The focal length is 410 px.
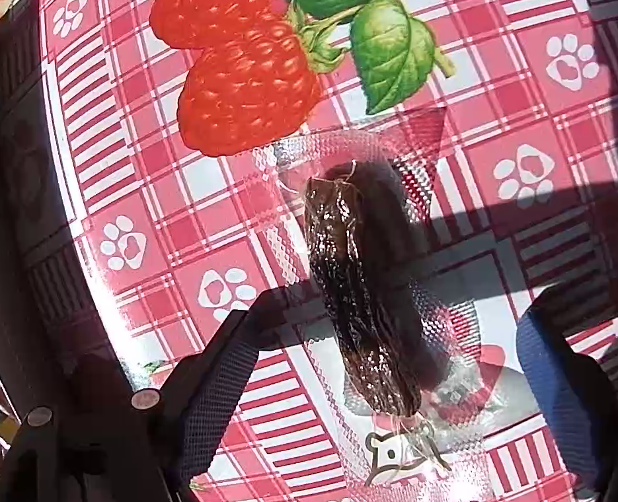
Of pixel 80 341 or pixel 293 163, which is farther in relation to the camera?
pixel 80 341

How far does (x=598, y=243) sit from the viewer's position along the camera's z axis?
0.107 metres

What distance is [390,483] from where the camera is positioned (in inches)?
5.29

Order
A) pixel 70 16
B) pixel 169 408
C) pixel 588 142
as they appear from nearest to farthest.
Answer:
1. pixel 169 408
2. pixel 588 142
3. pixel 70 16

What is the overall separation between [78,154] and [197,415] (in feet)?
0.356

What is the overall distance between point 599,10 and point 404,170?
9.0cm

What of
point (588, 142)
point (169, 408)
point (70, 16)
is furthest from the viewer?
point (70, 16)

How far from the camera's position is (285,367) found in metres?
0.133

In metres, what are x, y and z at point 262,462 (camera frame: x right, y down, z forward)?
(-0.021, 0.080, 0.141)

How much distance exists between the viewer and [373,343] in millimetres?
115

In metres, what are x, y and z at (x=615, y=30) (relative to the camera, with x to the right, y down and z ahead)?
(0.100, -0.074, 0.093)

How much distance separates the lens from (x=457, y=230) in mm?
116

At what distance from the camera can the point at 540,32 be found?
0.100m

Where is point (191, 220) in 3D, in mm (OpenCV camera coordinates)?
(-39, -9, 130)

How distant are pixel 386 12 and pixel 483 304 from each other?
0.096 m

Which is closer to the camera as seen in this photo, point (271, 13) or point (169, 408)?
point (169, 408)

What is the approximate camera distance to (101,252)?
137 millimetres

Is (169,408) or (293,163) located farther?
(293,163)

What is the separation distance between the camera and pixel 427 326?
0.401 feet

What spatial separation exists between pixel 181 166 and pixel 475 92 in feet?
0.314

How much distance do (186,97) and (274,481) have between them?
0.467 ft

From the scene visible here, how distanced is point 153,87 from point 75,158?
0.042m

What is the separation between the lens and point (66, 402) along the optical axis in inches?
5.81
